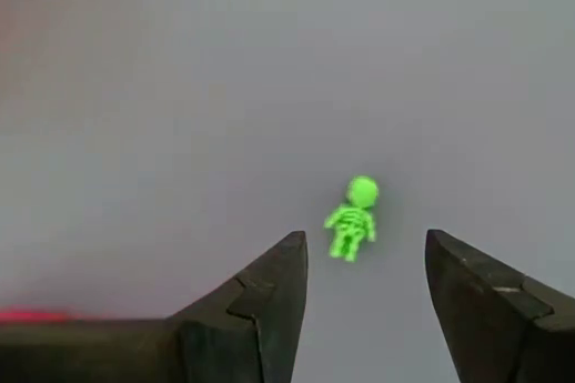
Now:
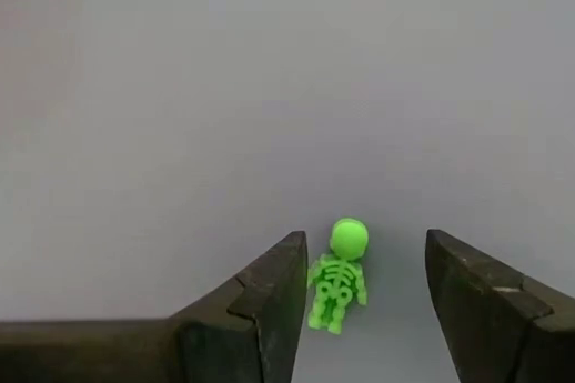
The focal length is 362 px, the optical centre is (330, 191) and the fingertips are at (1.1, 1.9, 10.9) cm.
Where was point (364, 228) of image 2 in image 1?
[376, 183]
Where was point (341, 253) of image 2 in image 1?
[356, 202]
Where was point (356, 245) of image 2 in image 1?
[369, 197]
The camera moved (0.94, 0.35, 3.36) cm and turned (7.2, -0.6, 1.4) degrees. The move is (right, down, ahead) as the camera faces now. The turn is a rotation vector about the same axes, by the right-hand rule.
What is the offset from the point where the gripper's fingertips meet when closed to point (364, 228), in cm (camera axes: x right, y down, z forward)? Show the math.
Same point in image 1: (376, 183)
Lens distortion: small
With the camera's turn undone = (376, 183) rotated by (-7.2, 0.6, -1.4) degrees = (380, 227)
Shift in x = 380 − 364 = 16 px
Pixels from centre = 380 − 330 = 50 px
Depth = (focal length × move right − pixels from centre × move ahead) / shift = (362 × 0.94 − 50 × 3.36) / 16 = (340.28 − 168) / 16 = 172.28 / 16 = 10.8 cm
Right of the camera = (x − centre x) × depth / focal length = (364 − 330) × 10.8 / 362 = 1.0 cm
Down from the camera = (y − centre y) × depth / focal length = (228 − 191) × 10.8 / 362 = 1.1 cm
From the fingertips = (right, down, depth) − fingertips = (1.0, 1.1, 10.8) − (1.1, 1.9, 10.9) = (-0.1, -0.8, -0.1) cm
Would closing now pinch that exact spot? yes
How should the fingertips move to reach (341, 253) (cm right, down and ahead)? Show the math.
Same point in image 1: (356, 202)
Lens distortion: small
With the camera's turn undone = (356, 202) rotated by (-7.2, 0.6, -1.4) degrees = (361, 247)
Shift in x = 361 − 341 = 20 px
Pixels from centre = 361 − 330 = 31 px
Depth = (focal length × move right − pixels from centre × move ahead) / shift = (362 × 0.94 − 31 × 3.36) / 20 = (340.28 − 104.16) / 20 = 236.12 / 20 = 11.8 cm
Right of the camera = (x − centre x) × depth / focal length = (341 − 330) × 11.8 / 362 = 0.4 cm
Down from the camera = (y − centre y) × depth / focal length = (253 − 191) × 11.8 / 362 = 2.0 cm
From the fingertips = (right, down, depth) − fingertips = (0.4, 2.0, 11.8) − (1.1, 1.9, 10.9) = (-0.7, 0.1, 0.9) cm
Would closing now pinch that exact spot? maybe
